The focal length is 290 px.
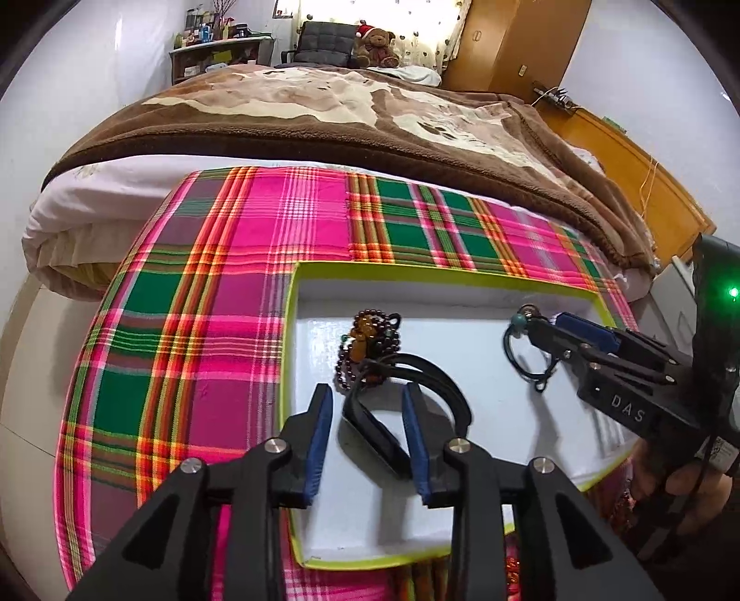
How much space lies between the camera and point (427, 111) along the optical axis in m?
0.83

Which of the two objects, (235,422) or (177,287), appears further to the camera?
(177,287)

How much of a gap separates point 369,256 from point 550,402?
17.6 centimetres

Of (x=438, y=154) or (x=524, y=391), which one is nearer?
(x=524, y=391)

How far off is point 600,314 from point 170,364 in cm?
34.9

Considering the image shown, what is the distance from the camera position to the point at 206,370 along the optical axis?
0.14 metres

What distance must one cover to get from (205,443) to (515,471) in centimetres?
13.5

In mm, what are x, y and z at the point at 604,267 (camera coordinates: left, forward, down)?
(-366, 316, -78)

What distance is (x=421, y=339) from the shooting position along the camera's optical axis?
0.18 m

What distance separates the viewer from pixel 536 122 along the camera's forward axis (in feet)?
3.35

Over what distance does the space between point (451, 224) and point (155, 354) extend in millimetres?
271

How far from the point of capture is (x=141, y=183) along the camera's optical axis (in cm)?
28.5

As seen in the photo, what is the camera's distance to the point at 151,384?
4.83 inches

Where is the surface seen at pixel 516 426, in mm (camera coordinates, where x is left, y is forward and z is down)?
(-97, 154, 69)

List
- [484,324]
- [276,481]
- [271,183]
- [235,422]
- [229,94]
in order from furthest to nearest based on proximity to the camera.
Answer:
1. [229,94]
2. [271,183]
3. [484,324]
4. [235,422]
5. [276,481]

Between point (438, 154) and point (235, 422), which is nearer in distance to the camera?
point (235, 422)

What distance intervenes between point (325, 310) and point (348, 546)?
134 millimetres

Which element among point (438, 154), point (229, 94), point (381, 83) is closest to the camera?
point (438, 154)

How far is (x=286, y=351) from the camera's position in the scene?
128 mm

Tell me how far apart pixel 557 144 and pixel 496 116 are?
1.401 ft

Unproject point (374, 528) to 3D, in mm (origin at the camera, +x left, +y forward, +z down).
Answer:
(-4, 109, 101)

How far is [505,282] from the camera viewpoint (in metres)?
0.19

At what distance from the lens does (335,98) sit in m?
0.67
